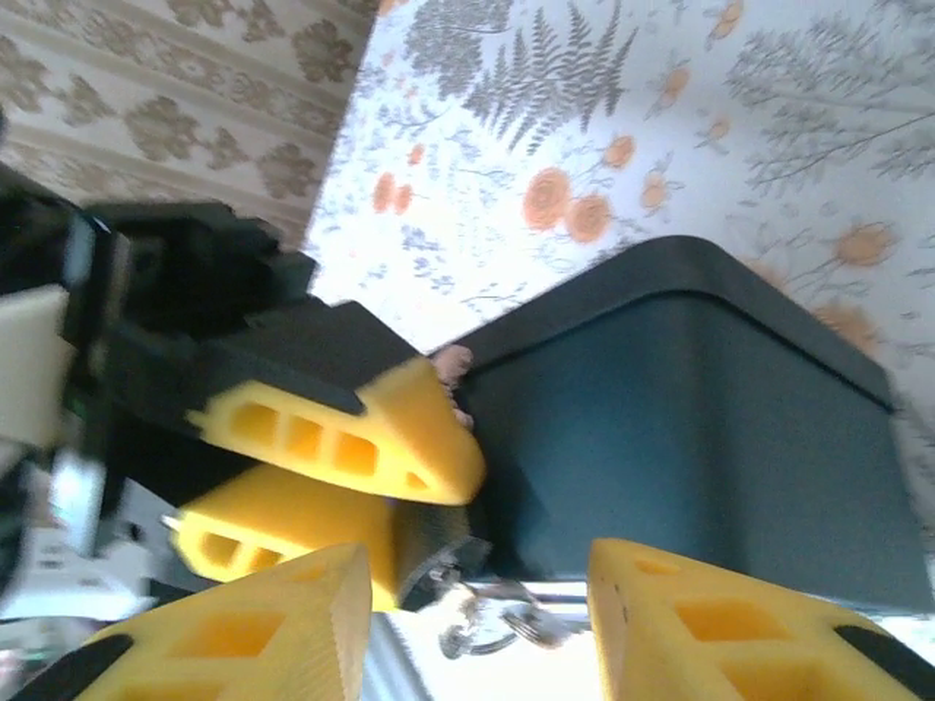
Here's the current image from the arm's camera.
the padlock at (431,541) fingertip range: 4.9 centimetres
